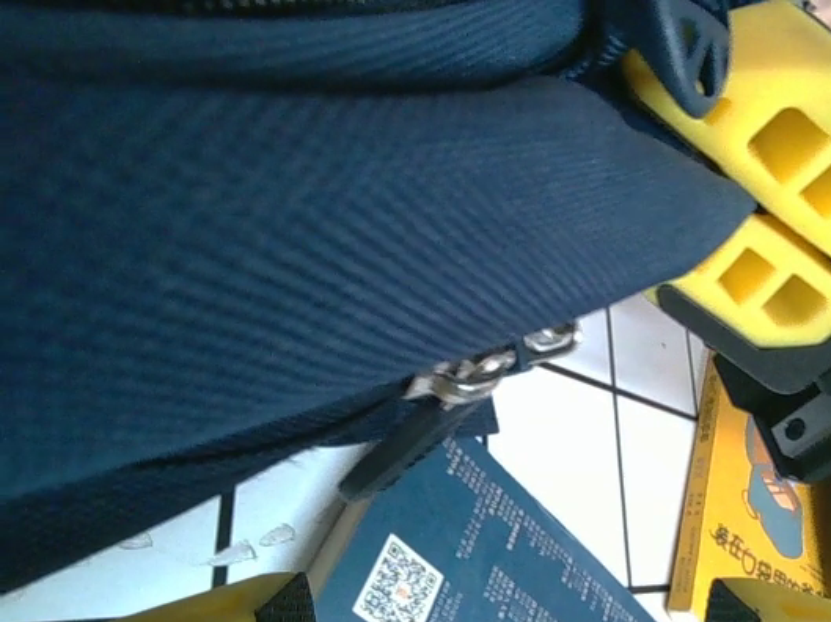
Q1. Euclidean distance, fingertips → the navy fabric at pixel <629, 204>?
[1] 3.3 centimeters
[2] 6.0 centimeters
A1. [2]

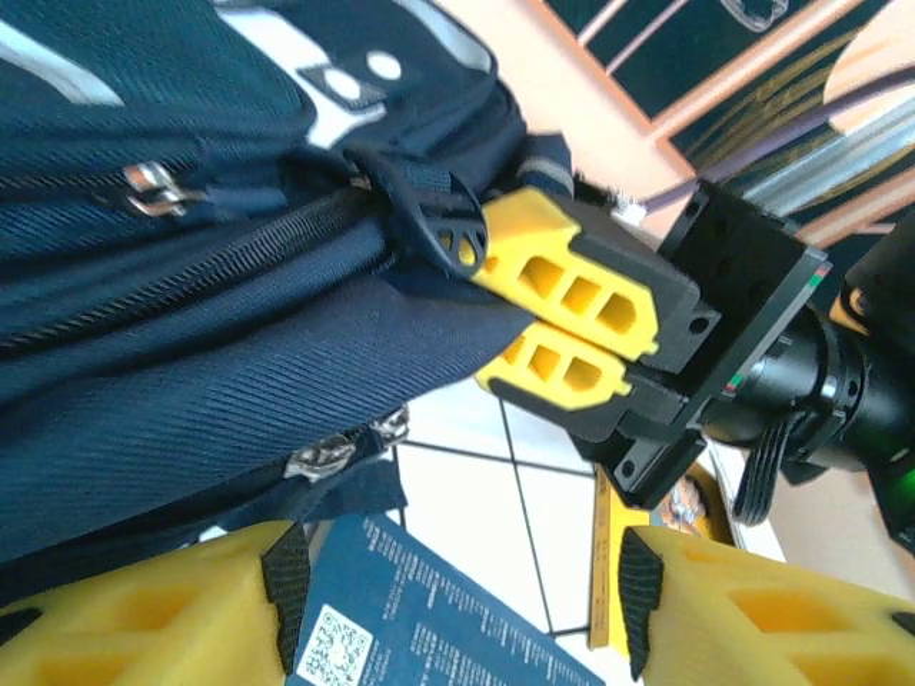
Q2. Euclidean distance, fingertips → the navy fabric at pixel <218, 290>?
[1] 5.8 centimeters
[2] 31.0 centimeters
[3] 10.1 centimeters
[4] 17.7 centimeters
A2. [1]

